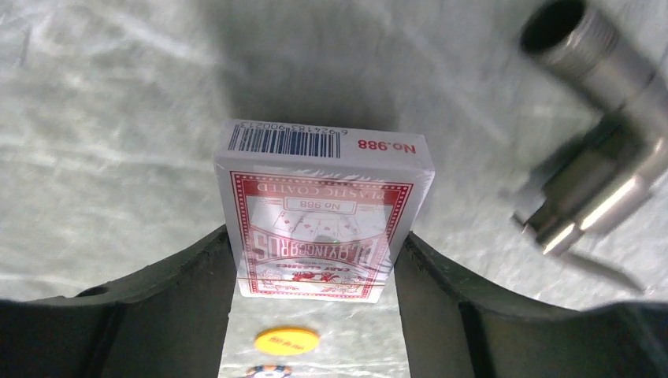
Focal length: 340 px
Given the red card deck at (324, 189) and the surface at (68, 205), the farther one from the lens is the surface at (68, 205).
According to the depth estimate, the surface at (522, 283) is 225 mm from the camera.
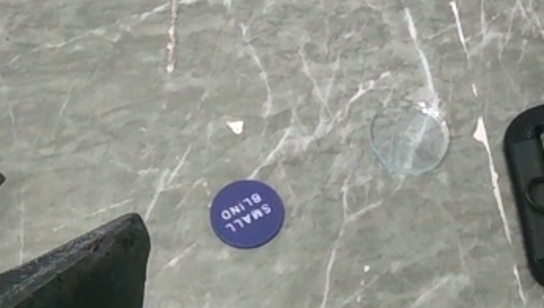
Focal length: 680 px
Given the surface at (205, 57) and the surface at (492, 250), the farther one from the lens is the surface at (205, 57).
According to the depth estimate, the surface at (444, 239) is 448 mm from the camera.
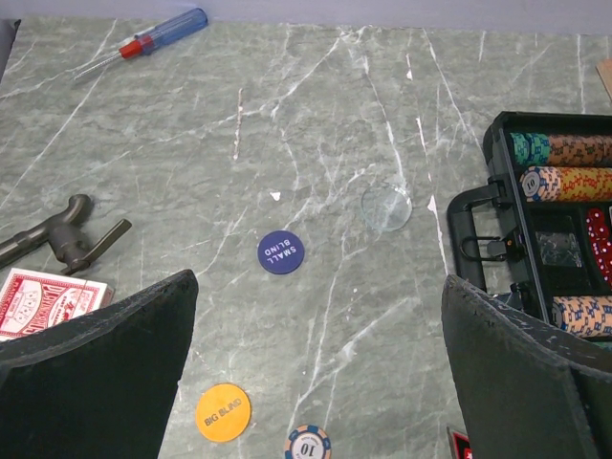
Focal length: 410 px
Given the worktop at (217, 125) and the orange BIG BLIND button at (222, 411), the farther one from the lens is the worktop.
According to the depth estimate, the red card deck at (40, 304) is 391 mm from the camera.
